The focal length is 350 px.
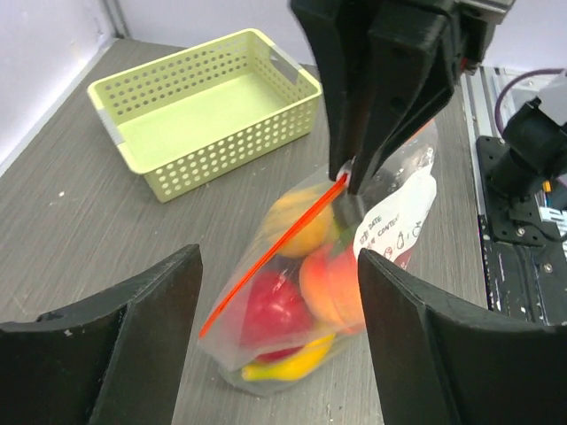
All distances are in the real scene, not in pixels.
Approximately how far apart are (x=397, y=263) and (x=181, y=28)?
0.715 m

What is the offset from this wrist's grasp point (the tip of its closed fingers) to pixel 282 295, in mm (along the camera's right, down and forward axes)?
(1, 43, 106)

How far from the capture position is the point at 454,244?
469 millimetres

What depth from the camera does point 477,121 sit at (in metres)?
0.606

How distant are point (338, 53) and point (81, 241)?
442 mm

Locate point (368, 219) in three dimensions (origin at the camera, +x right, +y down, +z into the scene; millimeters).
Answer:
(58, 3, 237)

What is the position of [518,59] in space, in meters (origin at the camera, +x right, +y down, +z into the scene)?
(0.457, -0.301, 0.668)

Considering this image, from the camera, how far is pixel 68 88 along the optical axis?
0.639m

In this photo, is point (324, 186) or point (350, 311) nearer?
point (350, 311)

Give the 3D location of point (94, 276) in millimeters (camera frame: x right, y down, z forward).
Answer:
(-238, 78, 433)

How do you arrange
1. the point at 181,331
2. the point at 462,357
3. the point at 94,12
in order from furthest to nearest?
the point at 94,12 → the point at 181,331 → the point at 462,357

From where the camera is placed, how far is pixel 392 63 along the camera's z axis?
133mm

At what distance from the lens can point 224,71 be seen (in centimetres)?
62.2

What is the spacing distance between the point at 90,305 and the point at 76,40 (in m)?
0.778

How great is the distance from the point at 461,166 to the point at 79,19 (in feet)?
2.489

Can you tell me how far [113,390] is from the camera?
7.3 centimetres

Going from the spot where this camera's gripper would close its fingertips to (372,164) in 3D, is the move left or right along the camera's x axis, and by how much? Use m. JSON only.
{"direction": "right", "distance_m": 0.052}

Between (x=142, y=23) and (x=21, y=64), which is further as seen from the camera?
(x=142, y=23)

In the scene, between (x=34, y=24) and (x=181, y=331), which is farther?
(x=34, y=24)

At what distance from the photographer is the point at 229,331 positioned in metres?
0.266

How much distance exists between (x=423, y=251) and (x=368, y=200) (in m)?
0.269

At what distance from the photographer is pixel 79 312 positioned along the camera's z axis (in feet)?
0.261

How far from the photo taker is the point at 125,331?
78mm

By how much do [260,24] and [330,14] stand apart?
2.136ft

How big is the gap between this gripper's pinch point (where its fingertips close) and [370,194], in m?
0.111

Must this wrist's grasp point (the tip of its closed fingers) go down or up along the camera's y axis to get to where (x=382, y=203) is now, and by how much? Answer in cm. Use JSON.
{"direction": "up", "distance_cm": 2.5}

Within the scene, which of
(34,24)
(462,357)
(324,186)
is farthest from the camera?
(34,24)
